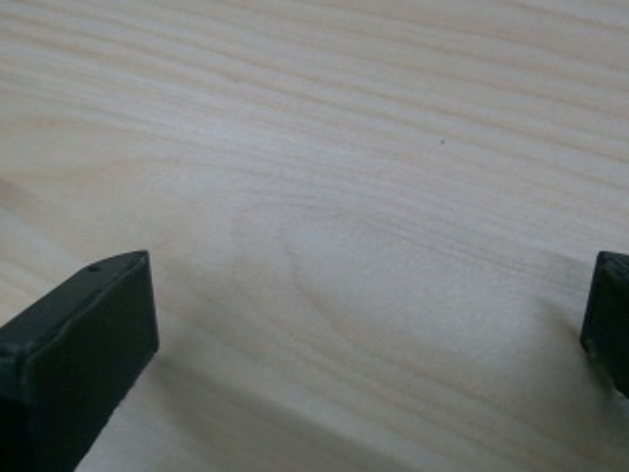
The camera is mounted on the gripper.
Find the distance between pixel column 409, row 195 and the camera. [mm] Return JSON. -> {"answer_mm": 112}
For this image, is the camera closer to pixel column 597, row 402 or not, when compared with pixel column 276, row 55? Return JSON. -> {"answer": true}
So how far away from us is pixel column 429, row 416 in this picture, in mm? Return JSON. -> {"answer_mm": 90}
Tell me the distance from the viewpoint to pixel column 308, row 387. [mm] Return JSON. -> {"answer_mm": 94}
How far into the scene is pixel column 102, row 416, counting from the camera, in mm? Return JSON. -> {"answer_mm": 68}
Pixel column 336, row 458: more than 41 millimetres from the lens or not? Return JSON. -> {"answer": true}
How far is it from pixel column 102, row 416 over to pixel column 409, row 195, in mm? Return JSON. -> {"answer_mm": 82}
